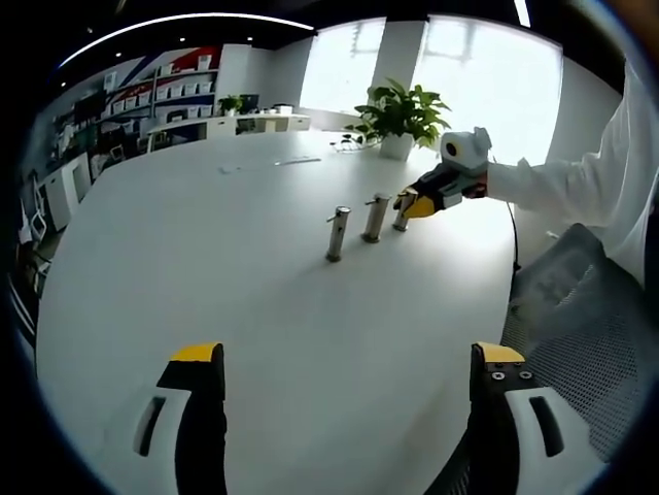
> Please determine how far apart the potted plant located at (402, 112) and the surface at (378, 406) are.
93.7 cm
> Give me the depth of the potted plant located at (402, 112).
73.7 cm
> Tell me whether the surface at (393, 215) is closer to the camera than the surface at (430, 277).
No
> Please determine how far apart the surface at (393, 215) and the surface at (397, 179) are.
25.0 cm
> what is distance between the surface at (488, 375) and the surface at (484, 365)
0.8 cm
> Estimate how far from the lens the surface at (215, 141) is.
70.9 cm
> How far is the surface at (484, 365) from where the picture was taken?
7.6 cm
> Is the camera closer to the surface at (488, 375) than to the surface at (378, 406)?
Yes
